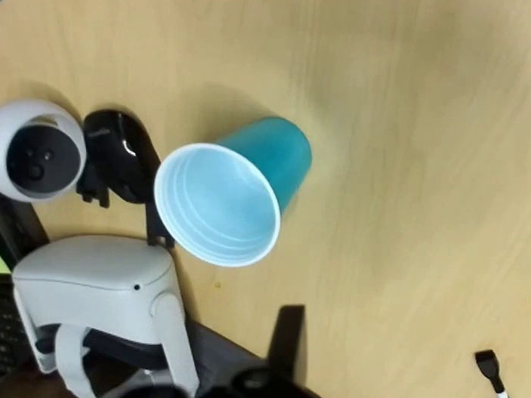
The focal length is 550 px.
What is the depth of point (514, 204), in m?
0.451
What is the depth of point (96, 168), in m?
0.519
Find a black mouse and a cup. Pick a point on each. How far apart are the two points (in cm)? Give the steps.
Black mouse: pixel (121, 155), depth ~ 49.7 cm
Cup: pixel (229, 180), depth ~ 46.9 cm
Gap in the image plane ~ 10.5 cm
Depth gap = 49.7 - 46.9 = 2.8 cm
Total distance = sqrt(gap in the image plane**2 + depth gap**2) = sqrt(10.5**2 + 2.8**2) = 10.9 cm
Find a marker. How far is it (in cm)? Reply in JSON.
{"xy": [487, 362], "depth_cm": 53.1}
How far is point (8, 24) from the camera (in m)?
0.494
